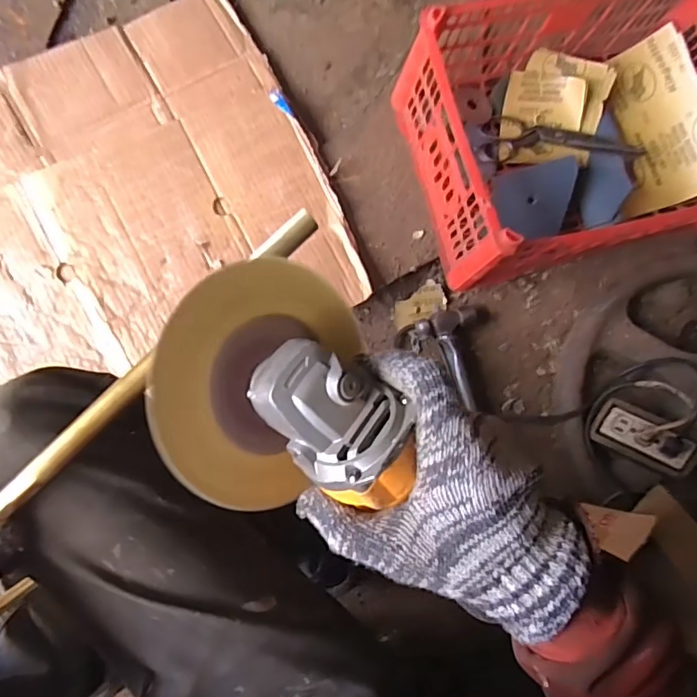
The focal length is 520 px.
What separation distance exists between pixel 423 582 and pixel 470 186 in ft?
1.646

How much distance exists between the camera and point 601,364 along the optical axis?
2.713 feet

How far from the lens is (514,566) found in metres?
0.268

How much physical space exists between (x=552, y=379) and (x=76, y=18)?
0.827 meters

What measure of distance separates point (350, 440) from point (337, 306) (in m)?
0.105

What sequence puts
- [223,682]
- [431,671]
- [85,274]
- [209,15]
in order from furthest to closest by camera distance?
[209,15]
[85,274]
[431,671]
[223,682]

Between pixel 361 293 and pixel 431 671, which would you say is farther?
pixel 361 293

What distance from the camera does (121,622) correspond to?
0.312m

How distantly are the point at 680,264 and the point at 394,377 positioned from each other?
704mm

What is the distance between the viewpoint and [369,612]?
678 mm

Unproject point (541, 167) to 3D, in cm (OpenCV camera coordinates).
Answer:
(25.5, -23.9, 75.1)

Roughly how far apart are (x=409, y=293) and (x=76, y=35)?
0.565m

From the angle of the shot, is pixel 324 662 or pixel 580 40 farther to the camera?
pixel 580 40

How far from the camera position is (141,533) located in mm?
310

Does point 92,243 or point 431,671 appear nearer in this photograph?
point 431,671

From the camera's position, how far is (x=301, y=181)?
0.725 m

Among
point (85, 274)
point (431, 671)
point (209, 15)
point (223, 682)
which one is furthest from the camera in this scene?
point (209, 15)

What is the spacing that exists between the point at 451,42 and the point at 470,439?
0.625 meters

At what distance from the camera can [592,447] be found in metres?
0.761

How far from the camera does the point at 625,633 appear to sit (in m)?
0.267

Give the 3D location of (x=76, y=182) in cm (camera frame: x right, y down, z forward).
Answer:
(-34.7, -20.9, 65.9)

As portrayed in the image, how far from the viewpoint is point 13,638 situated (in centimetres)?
47.8

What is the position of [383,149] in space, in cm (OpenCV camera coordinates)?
(4.6, -28.0, 78.1)
